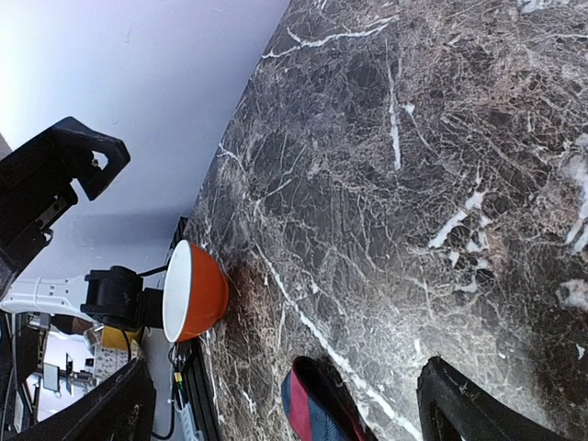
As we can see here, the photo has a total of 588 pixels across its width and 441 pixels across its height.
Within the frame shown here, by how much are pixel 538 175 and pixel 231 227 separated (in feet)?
1.073

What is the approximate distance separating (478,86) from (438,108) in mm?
28

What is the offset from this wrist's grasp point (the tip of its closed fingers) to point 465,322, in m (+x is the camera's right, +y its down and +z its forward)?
(0.083, -0.005, 0.030)

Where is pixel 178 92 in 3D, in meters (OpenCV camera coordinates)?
(-0.179, -0.216, 0.479)

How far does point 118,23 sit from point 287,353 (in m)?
0.517

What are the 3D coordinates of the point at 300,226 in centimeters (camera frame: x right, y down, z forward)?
(1.3, 0.4, 25.6)

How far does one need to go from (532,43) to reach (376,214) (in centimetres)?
13.9

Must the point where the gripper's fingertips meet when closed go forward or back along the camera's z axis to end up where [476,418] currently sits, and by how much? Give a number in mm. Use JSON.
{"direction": "back", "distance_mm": 35}

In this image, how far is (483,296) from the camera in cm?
11.9

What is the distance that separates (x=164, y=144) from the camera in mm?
527

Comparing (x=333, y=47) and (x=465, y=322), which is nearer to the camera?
(x=465, y=322)

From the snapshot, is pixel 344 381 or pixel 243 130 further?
pixel 243 130

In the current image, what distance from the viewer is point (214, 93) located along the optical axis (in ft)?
1.630

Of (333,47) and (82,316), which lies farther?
(82,316)

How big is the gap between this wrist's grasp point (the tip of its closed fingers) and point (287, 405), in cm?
12.0

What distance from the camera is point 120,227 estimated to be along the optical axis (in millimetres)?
600

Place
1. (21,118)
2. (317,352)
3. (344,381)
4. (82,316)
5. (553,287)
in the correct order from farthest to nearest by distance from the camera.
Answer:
(21,118)
(82,316)
(317,352)
(344,381)
(553,287)

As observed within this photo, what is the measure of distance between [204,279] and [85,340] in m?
0.676

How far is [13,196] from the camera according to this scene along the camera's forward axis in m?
0.157

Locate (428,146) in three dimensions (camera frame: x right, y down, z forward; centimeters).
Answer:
(8.2, -4.3, 16.4)

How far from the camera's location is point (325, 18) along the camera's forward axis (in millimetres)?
302

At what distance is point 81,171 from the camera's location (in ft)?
0.635

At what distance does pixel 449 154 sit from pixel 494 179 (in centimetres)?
3.2

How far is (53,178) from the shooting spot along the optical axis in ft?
0.631

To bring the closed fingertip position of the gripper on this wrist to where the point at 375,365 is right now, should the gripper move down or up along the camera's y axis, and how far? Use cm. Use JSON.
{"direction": "down", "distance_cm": 3.0}

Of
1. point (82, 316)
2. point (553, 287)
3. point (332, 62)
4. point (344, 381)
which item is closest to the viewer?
point (553, 287)

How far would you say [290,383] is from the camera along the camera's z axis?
189 millimetres
